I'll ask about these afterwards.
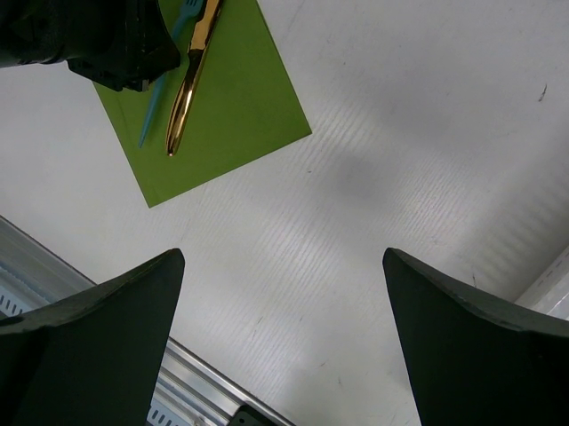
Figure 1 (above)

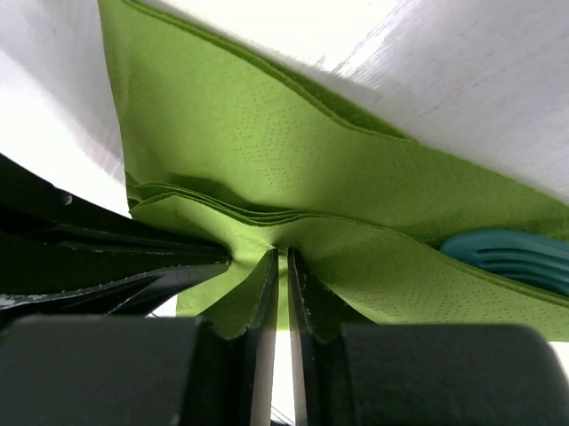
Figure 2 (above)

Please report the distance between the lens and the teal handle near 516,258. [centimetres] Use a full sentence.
From where the picture was taken, the teal handle near 516,258 is about 9.7 centimetres away.
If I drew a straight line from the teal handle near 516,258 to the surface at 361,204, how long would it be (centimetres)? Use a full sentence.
The segment joining the teal handle near 516,258 and the surface at 361,204 has a length of 4.6 centimetres.
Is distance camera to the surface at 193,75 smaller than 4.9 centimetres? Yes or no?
No.
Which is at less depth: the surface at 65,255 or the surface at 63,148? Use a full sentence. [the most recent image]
Of the surface at 65,255 and the surface at 63,148, the one in front from the camera's view is the surface at 65,255.
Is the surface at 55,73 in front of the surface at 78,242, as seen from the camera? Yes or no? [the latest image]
No.
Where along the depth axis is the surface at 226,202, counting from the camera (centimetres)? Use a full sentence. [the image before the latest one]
The camera sees the surface at 226,202 at a depth of 36.1 centimetres.
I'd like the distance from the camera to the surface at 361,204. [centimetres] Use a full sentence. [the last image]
From where the picture was taken, the surface at 361,204 is about 11.4 centimetres away.
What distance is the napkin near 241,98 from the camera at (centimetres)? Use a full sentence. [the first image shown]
The camera depth at the napkin near 241,98 is 33.4 centimetres.
